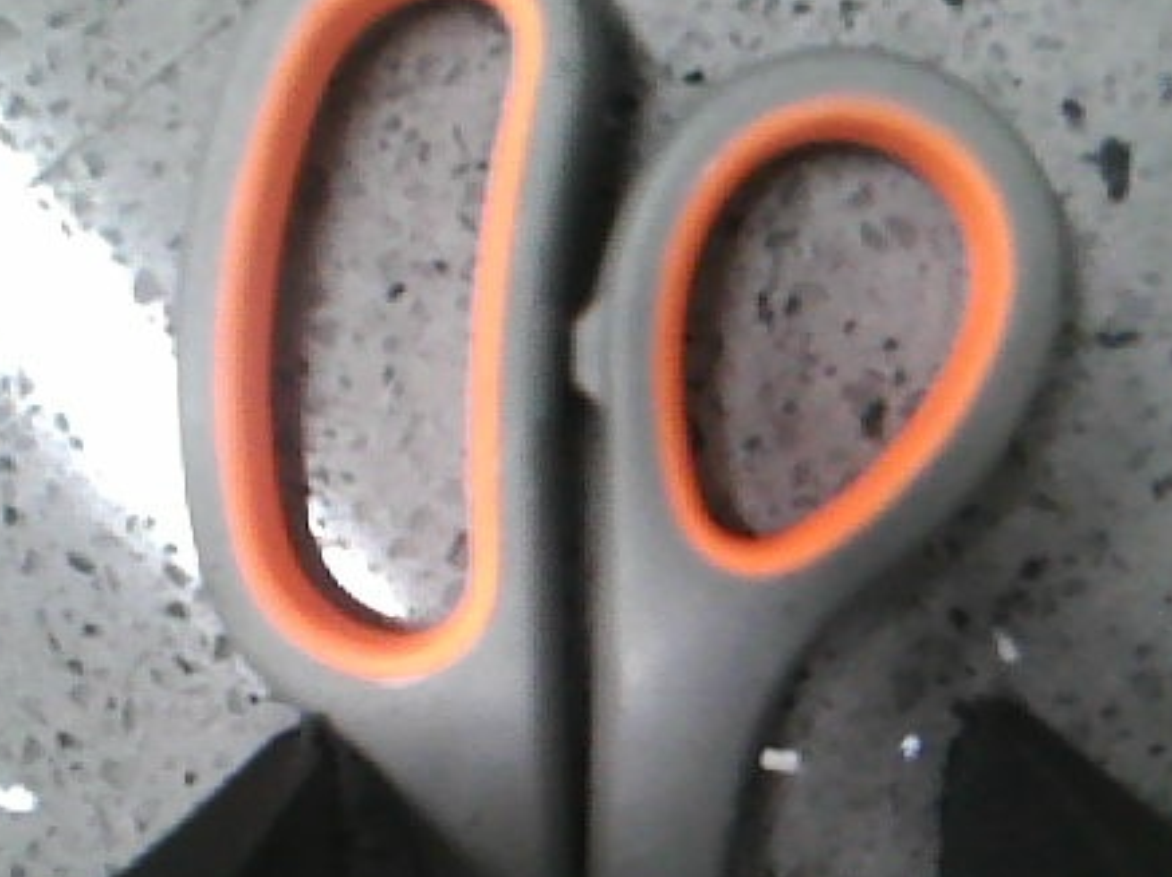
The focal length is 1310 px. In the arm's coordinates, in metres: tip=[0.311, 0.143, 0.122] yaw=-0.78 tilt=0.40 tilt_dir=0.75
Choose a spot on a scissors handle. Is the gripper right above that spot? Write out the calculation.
Scissors handle: at (449, 704)
Spot straight below the gripper: (661, 811)
Error right in the picture ≈ -0.018 m
Error up in the picture ≈ 0.011 m
Picture right, in the arm's axes = (cos(yaw), sin(yaw)) = (cos(-0.78), sin(-0.78)) = (0.711, -0.703)
Picture up, in the arm's axes = (-sin(yaw), cos(yaw)) = (0.703, 0.711)
Move = error right × picture right + error up × picture up = -0.018 × (0.711, -0.703) + 0.011 × (0.703, 0.711) = (-0.005, 0.020) m
Goal = tip + move = (0.311, 0.143) + (-0.005, 0.020) = (0.306, 0.163) m
Length of the move = √((-0.005)² + 0.020²) = 0.021 m
Lined up (within 0.02 m)? 0.021 ≥ 0.02, so no
